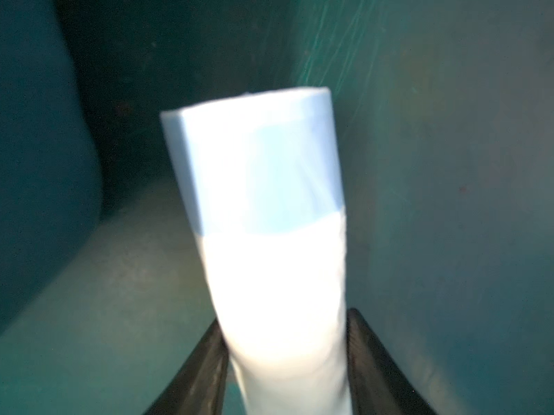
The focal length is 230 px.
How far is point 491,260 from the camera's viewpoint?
12.4cm

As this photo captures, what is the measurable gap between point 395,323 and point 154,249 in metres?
0.13

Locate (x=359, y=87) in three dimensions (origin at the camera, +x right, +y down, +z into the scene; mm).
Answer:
(32, -44, 90)

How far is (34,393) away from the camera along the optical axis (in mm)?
131

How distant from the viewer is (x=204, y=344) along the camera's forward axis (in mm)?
72

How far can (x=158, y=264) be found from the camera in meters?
0.10

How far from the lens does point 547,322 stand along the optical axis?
0.470 feet

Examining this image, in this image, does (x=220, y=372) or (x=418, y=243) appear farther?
(x=418, y=243)

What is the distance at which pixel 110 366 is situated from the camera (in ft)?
0.41

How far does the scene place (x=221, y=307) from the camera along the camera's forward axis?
0.07 m

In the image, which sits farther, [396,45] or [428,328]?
[428,328]

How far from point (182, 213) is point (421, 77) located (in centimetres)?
10.9

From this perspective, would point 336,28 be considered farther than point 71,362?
No

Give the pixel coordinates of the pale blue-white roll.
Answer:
(262, 215)

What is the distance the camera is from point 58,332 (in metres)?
0.12

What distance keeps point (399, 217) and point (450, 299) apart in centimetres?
6.2

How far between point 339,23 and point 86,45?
0.09 metres

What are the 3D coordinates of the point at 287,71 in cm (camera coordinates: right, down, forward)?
(0.4, -4.8, 8.6)
